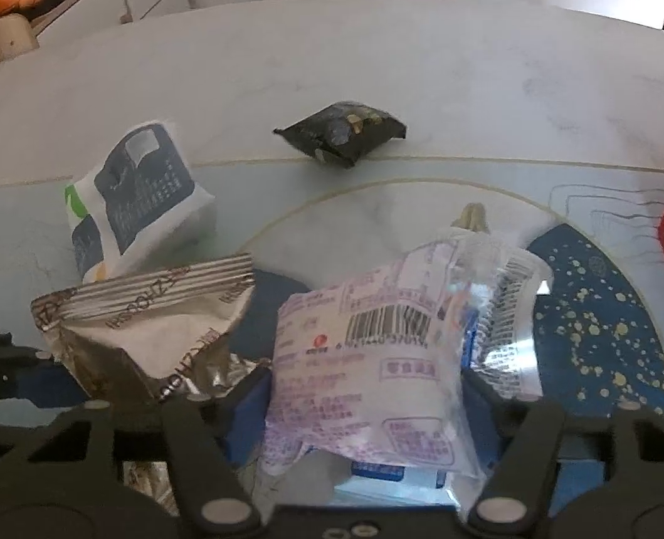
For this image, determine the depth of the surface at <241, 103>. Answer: 31.7 centimeters
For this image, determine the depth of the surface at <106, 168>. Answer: 21.5 centimeters
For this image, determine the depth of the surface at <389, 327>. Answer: 10.8 centimeters
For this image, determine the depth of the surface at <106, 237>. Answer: 20.1 centimeters
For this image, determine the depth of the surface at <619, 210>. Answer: 22.3 centimeters
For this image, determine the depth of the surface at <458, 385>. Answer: 10.3 centimeters
